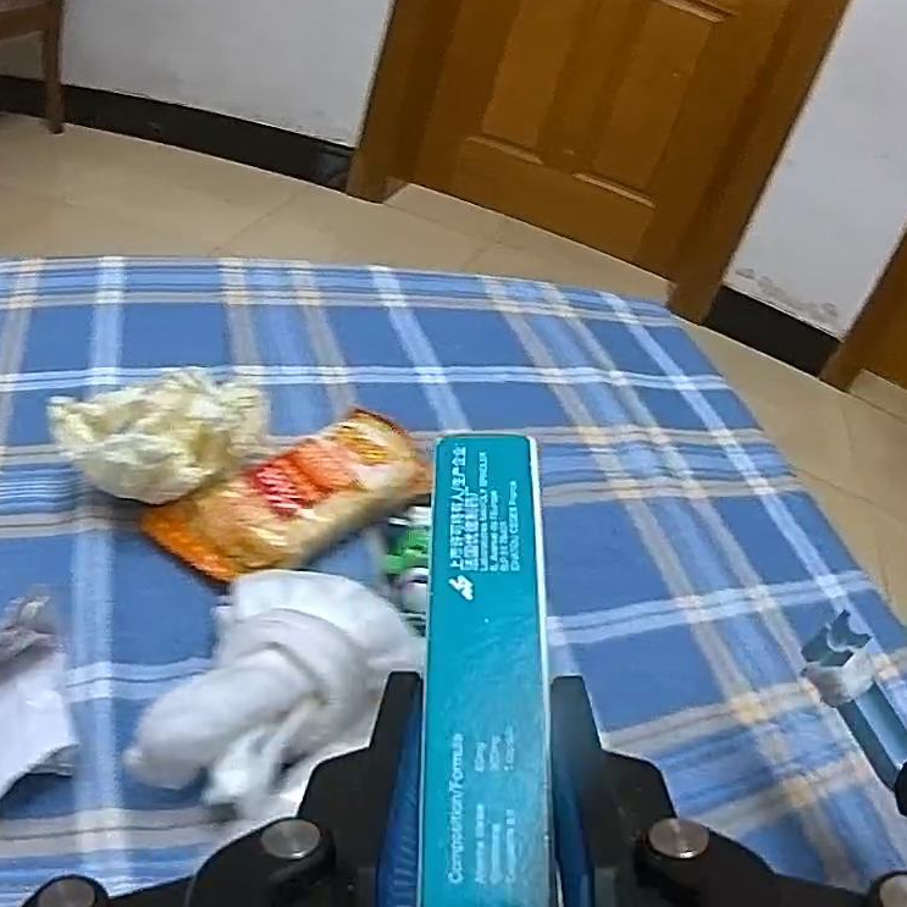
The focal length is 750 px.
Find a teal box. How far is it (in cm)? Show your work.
Pixel: (484, 674)
Opposite edges: (425, 685), (551, 688)
Size in the image = sqrt((551 - 425)^2 + (688 - 685)^2) = 126 px
Real size: about 1.9 cm
Distance from the camera = focal length * real size / size in the image = 750 * 1.9 / 126 = 11.3 cm
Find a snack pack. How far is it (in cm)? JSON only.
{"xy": [298, 509], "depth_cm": 24.4}
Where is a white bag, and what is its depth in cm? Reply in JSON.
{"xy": [286, 674], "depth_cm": 17.6}
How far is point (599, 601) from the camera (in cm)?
27.9
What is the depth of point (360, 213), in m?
1.771
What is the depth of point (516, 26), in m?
1.651
